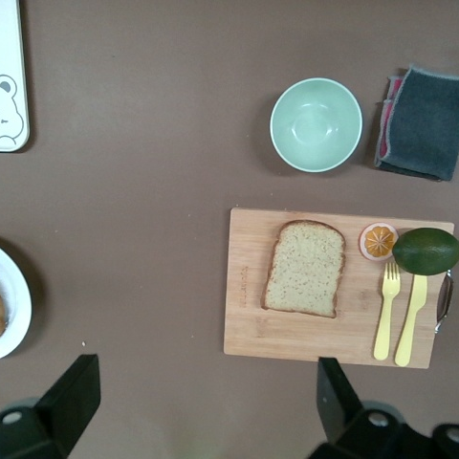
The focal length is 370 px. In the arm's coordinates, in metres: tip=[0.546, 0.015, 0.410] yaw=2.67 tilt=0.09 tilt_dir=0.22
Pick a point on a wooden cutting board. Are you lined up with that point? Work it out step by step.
Wooden cutting board: pixel (256, 332)
Spot straight below the gripper: (244, 224)
Error right in the picture ~ 0.017 m
Error up in the picture ~ -0.177 m
Picture right, in the arm's axes = (cos(yaw), sin(yaw)) = (cos(2.67), sin(2.67)) = (-0.891, 0.454)
Picture up, in the arm's axes = (-sin(yaw), cos(yaw)) = (-0.454, -0.891)
Move = error right * picture right + error up * picture up = 0.017 * (-0.891, 0.454) + (-0.177) * (-0.454, -0.891) = (0.065, 0.165) m
New position = tip + move = (0.546, 0.015) + (0.065, 0.165) = (0.611, 0.180) m
Length of the move = sqrt(0.065**2 + 0.165**2) = 0.177 m
Lined up (within 0.02 m)? 0.177 >= 0.02, so no
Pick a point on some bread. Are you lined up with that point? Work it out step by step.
Bread: pixel (307, 263)
Spot straight below the gripper: (244, 224)
Error right in the picture ~ 0.093 m
Error up in the picture ~ -0.056 m
Picture right, in the arm's axes = (cos(yaw), sin(yaw)) = (cos(2.67), sin(2.67)) = (-0.891, 0.454)
Picture up, in the arm's axes = (-sin(yaw), cos(yaw)) = (-0.454, -0.891)
Move = error right * picture right + error up * picture up = 0.093 * (-0.891, 0.454) + (-0.056) * (-0.454, -0.891) = (-0.057, 0.092) m
New position = tip + move = (0.546, 0.015) + (-0.057, 0.092) = (0.489, 0.107) m
Length of the move = sqrt((-0.057)**2 + 0.092**2) = 0.108 m
Lined up (within 0.02 m)? 0.108 >= 0.02, so no
